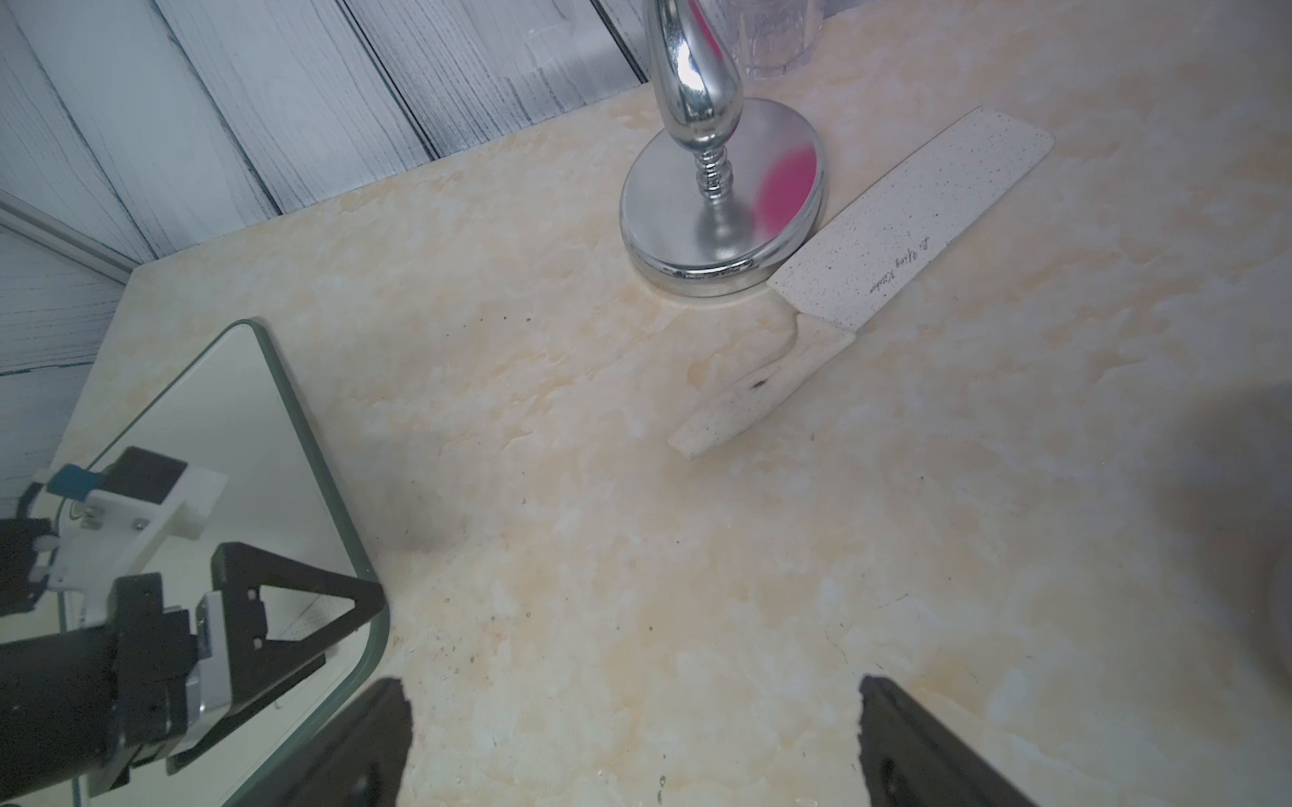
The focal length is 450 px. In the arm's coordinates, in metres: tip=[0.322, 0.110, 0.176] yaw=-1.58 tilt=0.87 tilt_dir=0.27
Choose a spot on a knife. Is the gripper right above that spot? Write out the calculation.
Knife: at (902, 230)
Where the gripper would land: (736, 632)
Offset right in the picture ~ 0.116 m
Offset up in the picture ~ 0.218 m
Picture right, in the arm's axes = (cos(yaw), sin(yaw)) = (cos(-1.58), sin(-1.58)) = (-0.009, -1.000)
Picture up, in the arm's axes = (-sin(yaw), cos(yaw)) = (1.000, -0.009)
Move = offset right * picture right + offset up * picture up = 0.116 * (-0.009, -1.000) + 0.218 * (1.000, -0.009) = (0.217, -0.118) m
New position = tip + move = (0.322, 0.110) + (0.217, -0.118) = (0.539, -0.008) m
Length of the move = sqrt(0.217**2 + (-0.118)**2) = 0.247 m
Lined up (within 0.02 m)? 0.247 >= 0.02, so no
